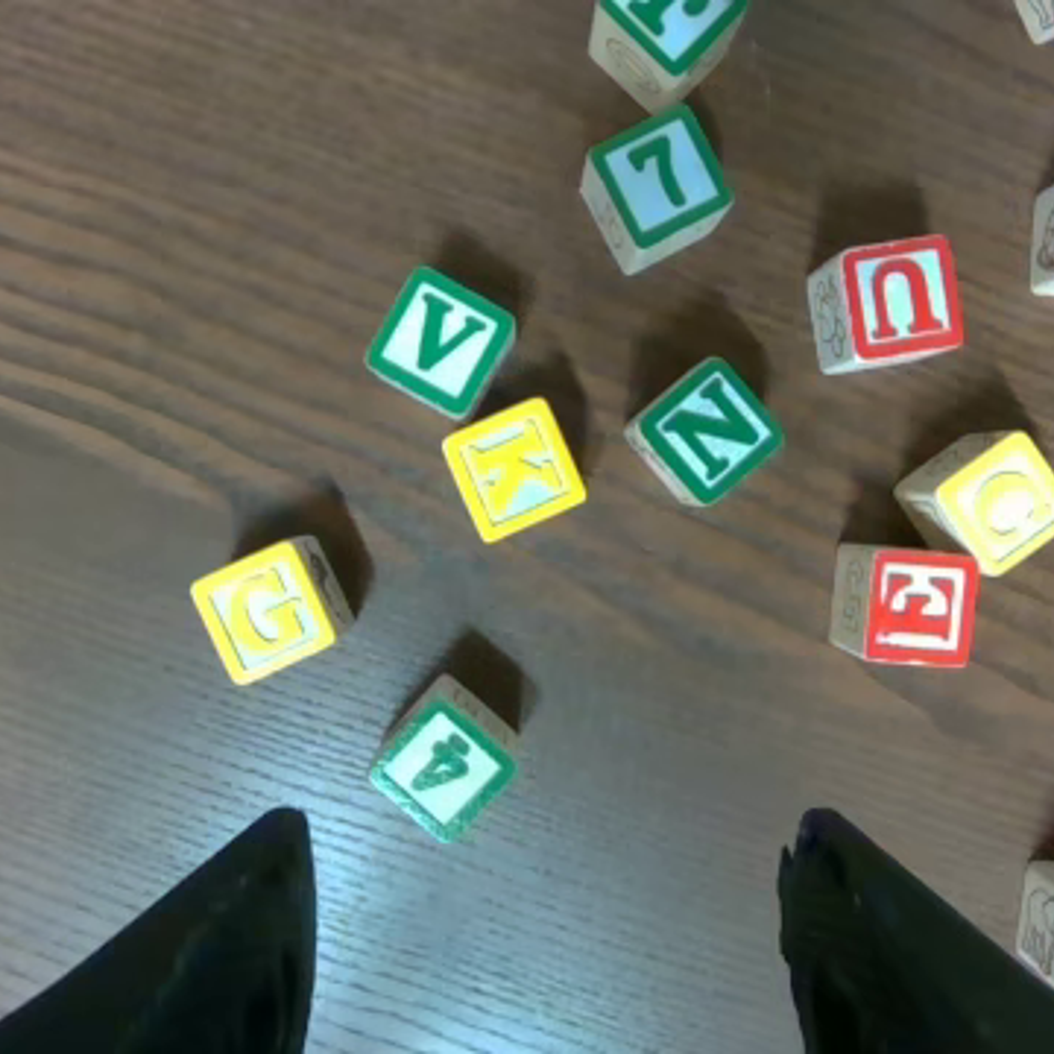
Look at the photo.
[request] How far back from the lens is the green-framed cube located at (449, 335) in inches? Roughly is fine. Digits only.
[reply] 10
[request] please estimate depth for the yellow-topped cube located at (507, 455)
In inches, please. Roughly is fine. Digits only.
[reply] 10
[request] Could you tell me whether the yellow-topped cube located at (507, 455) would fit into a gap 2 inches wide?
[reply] yes
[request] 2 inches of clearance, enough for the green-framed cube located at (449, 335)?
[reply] yes
